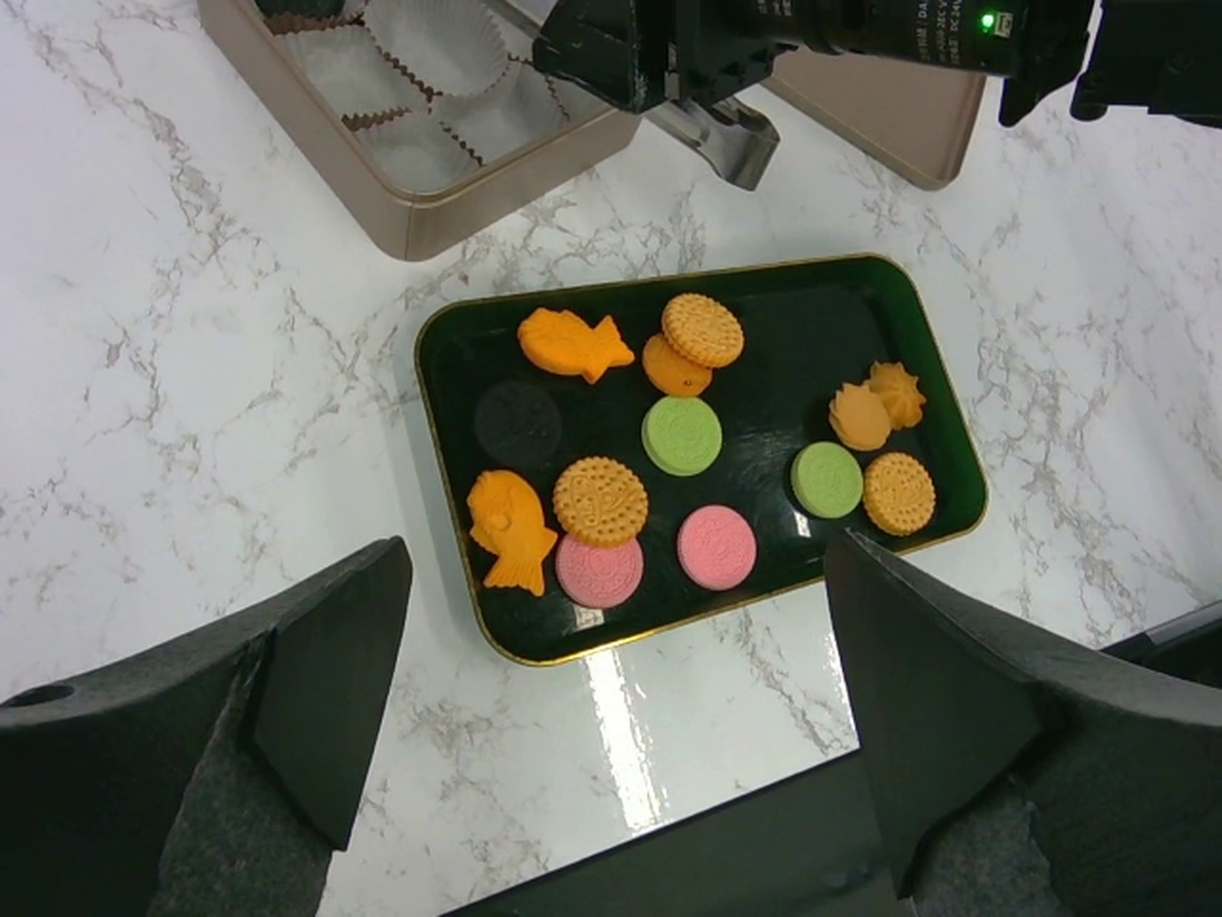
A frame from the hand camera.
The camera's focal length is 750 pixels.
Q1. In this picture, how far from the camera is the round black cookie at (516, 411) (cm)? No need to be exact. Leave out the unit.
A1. 37

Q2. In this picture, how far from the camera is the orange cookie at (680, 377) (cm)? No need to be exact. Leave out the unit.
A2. 41

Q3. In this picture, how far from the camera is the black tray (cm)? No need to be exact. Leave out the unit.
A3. 47

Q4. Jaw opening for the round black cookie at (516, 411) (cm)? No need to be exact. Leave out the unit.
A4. 4

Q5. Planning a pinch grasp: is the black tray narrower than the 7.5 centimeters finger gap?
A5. no

